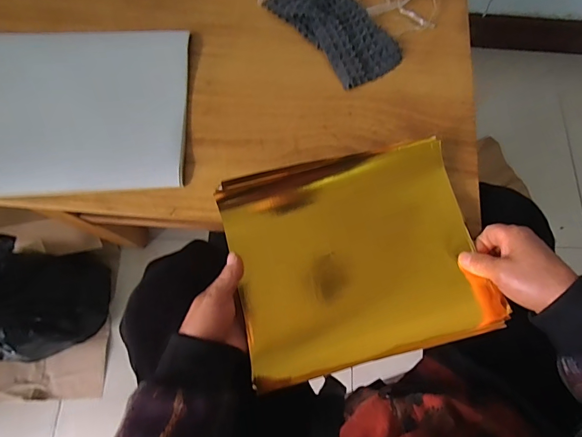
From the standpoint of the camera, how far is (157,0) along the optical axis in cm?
51.4

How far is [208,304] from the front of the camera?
0.358 meters

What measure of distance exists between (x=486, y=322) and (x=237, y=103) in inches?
15.02

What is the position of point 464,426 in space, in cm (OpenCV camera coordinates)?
(15.4, 18.0, 31.7)

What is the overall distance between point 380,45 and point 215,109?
0.227 metres

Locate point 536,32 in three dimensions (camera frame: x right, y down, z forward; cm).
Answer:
(67.7, -51.4, 92.8)

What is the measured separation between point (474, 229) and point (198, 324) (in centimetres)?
30.7

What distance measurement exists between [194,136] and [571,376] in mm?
447

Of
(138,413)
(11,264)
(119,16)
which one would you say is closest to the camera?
(138,413)

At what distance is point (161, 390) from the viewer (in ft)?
1.065

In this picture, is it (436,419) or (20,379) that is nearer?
(436,419)

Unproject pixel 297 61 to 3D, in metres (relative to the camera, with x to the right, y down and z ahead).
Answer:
(0.011, -0.204, 0.470)

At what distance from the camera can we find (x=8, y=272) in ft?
2.285

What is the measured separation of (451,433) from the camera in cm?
30.9

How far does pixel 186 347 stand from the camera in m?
0.343

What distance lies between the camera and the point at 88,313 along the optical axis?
81.6 centimetres

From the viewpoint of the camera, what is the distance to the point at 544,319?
1.033ft

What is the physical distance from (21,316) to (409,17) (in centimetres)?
81.0

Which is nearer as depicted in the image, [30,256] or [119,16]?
[119,16]

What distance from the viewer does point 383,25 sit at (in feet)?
1.594

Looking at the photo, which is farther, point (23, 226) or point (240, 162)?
point (23, 226)

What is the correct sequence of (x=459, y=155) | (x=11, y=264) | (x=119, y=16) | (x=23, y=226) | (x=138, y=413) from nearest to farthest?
(x=138, y=413)
(x=459, y=155)
(x=119, y=16)
(x=11, y=264)
(x=23, y=226)

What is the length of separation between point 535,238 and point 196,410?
1.112 feet
